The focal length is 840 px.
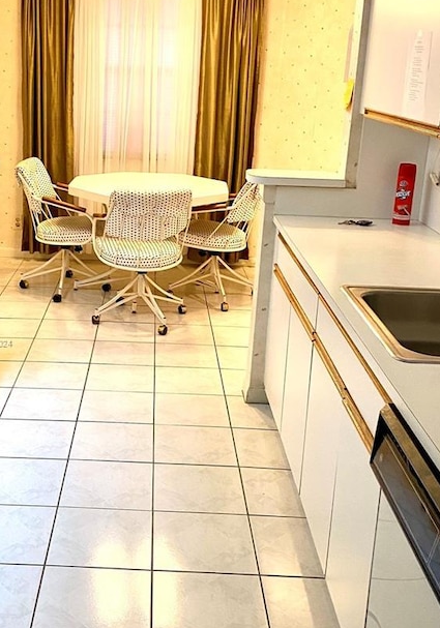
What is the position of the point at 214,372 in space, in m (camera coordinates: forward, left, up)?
(4.23, 0.03, -0.30)

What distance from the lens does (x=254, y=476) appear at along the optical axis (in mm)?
3170

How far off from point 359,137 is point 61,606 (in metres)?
2.24

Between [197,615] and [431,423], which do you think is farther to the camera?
[197,615]

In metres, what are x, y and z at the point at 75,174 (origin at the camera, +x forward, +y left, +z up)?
(6.17, 1.06, 1.02)

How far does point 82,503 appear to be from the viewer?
2.91 m

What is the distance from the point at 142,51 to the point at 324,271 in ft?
12.5

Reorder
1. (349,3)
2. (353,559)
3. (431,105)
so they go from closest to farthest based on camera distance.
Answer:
(353,559) < (431,105) < (349,3)

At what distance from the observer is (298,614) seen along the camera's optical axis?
7.78 feet

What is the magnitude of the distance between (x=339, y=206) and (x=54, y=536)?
184 centimetres

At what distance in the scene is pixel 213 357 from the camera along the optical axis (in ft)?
14.6

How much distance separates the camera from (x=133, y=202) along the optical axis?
4.66 metres

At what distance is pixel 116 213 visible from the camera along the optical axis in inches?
185

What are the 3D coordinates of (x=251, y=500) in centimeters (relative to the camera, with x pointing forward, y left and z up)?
(300, -11, -67)

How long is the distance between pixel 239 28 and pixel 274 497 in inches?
154

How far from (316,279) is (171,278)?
3476mm

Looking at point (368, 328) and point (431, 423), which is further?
point (368, 328)

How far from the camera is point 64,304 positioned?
523 centimetres

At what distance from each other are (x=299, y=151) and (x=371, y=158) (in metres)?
2.45

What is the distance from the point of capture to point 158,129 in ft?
20.1

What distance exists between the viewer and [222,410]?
12.4 feet

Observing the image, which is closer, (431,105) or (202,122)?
(431,105)

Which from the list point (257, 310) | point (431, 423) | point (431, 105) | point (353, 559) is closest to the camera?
point (431, 423)
